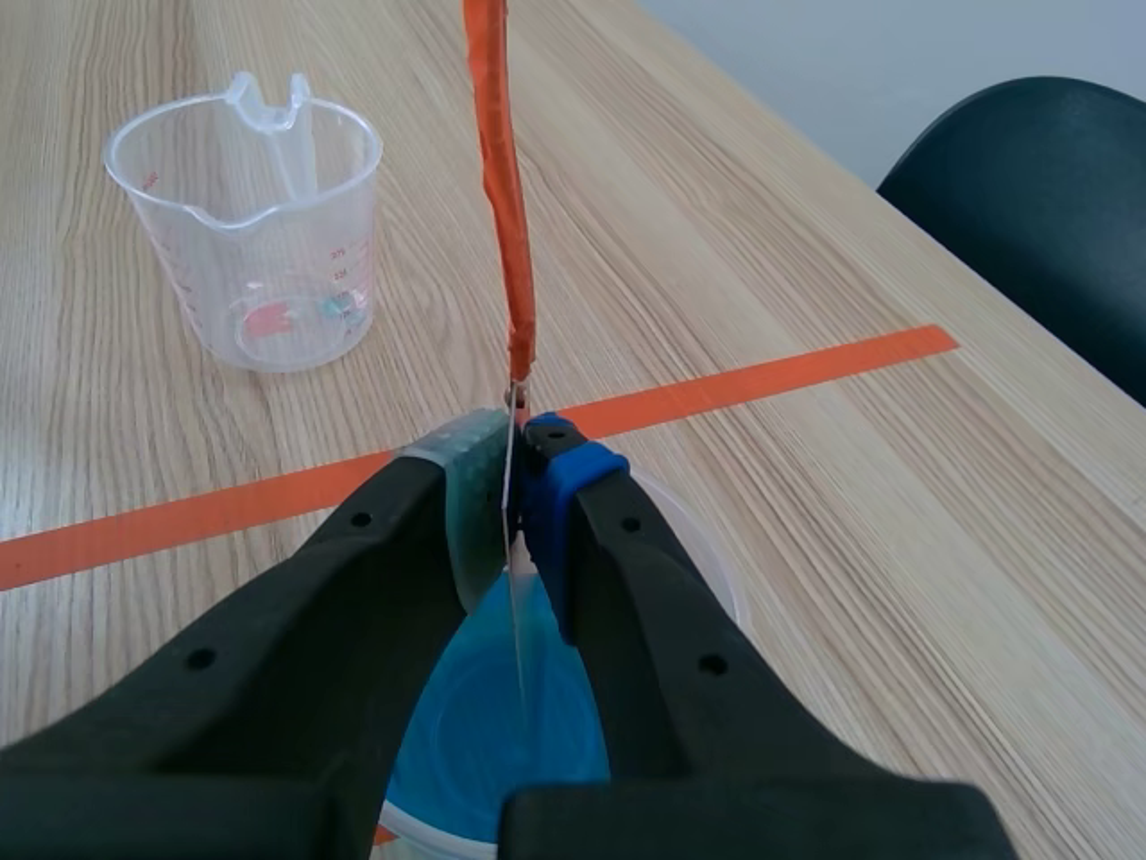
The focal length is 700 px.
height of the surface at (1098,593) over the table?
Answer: 0.0 in
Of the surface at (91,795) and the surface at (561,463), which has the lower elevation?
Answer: the surface at (561,463)
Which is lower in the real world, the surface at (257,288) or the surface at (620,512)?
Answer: the surface at (257,288)
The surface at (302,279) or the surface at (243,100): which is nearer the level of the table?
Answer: the surface at (302,279)
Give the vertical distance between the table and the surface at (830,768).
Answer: 6.4 in
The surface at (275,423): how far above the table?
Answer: 0.0 in
